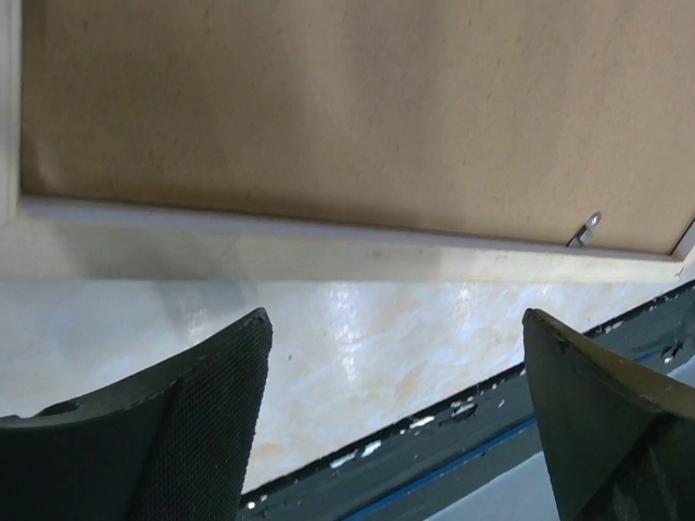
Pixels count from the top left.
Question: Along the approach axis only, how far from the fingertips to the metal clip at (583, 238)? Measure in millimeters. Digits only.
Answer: 83

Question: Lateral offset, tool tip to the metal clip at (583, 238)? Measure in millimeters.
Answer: right 96

